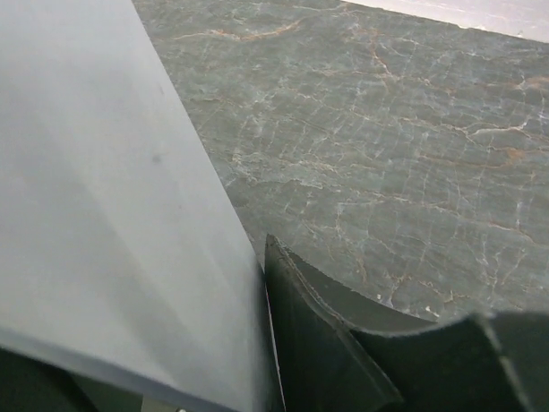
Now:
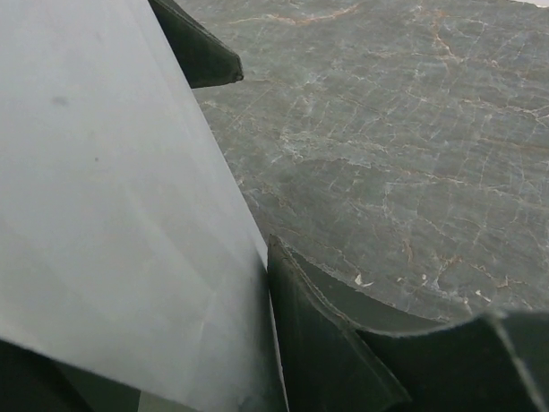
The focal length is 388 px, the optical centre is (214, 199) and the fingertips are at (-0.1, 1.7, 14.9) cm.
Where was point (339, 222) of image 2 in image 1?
[296, 246]
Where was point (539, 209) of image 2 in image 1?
[475, 223]
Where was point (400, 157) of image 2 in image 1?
[349, 176]
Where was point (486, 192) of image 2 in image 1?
[428, 209]
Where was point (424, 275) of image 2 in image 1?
[379, 294]
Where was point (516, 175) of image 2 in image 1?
[453, 191]
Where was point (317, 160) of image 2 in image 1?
[271, 182]
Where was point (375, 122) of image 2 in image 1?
[323, 141]
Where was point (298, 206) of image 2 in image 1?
[255, 231]
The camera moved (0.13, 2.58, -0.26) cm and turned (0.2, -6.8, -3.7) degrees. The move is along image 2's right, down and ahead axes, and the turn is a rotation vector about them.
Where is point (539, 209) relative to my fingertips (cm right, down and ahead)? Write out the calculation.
Same point in image 1: (475, 223)
Lens distortion: small
Corrected for the turn = (475, 223) rotated by (-0.2, 6.8, 3.7) degrees = (546, 247)
Disparity in y = 247 - 209 = 38 px
Pixels from centre = 247 - 199 = 48 px
Depth = (focal length * move down - pixels from centre * move ahead) / disparity = (388 * 2.58 - 48 * (-0.26)) / 38 = (1001.04 - (-12.48)) / 38 = 1013.52 / 38 = 26.7 cm
Right of the camera ≈ 22.7 cm
Down from the camera ≈ 0.7 cm
From the fingertips = (right, down, depth) - fingertips = (22.7, 0.7, 26.7) - (-0.1, 1.7, 14.9) = (22.8, -1.0, 11.8) cm
Between the fingers? no
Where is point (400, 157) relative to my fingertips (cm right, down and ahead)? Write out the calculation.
Same point in image 1: (349, 176)
Lens distortion: small
Corrected for the turn = (349, 176) rotated by (-0.2, 6.8, 3.7) degrees = (404, 187)
Disparity in y = 187 - 157 = 30 px
Pixels from centre = 187 - 199 = -12 px
Depth = (focal length * move down - pixels from centre * move ahead) / disparity = (388 * 2.58 - (-12) * (-0.26)) / 30 = (1001.04 - 3.12) / 30 = 997.92 / 30 = 33.3 cm
Right of the camera = (x - centre x) * depth / focal length = (400 - 214) * 33.3 / 388 = 16.0 cm
Down from the camera = (y - centre y) * depth / focal length = (157 - 199) * 33.3 / 388 = -3.6 cm
From the fingertips = (right, down, depth) - fingertips = (16.0, -3.6, 33.3) - (-0.1, 1.7, 14.9) = (16.1, -5.3, 18.4) cm
Between the fingers? no
